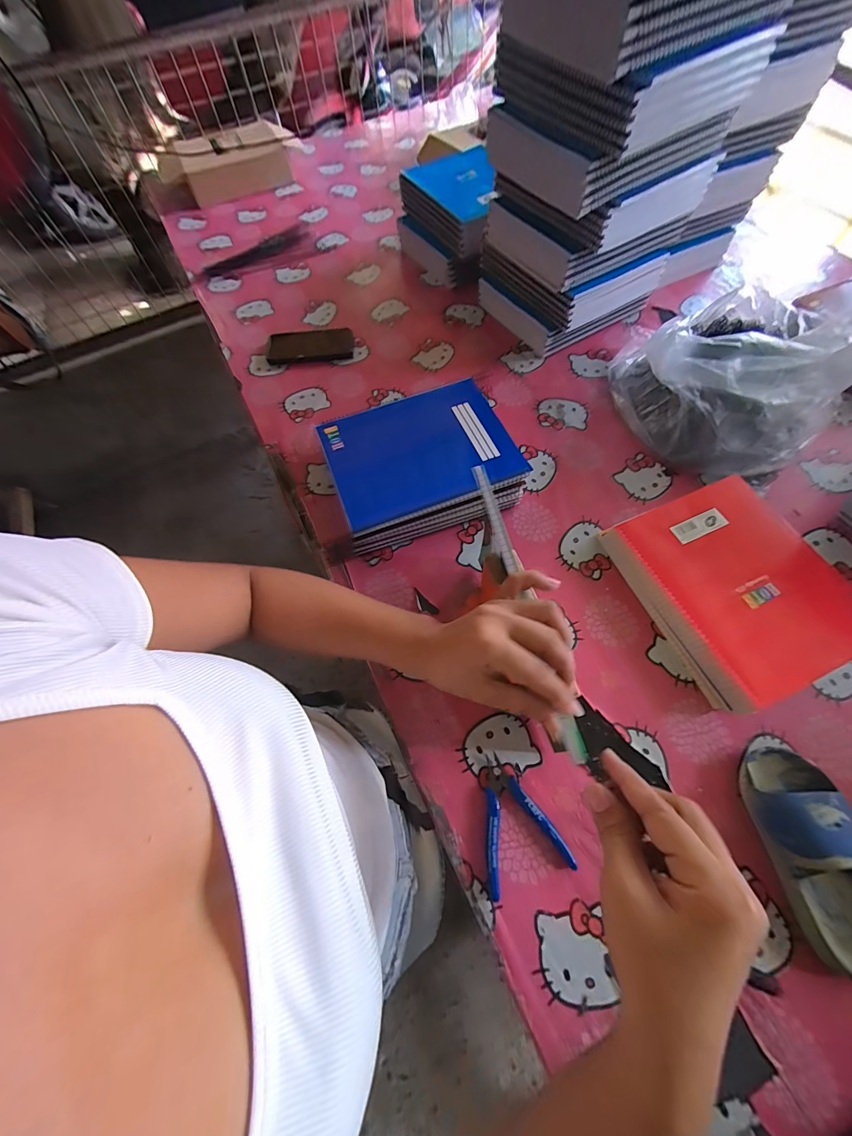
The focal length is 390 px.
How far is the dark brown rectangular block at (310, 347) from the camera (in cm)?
76.3
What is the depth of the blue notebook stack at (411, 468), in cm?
57.5
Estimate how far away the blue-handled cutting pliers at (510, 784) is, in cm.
40.3
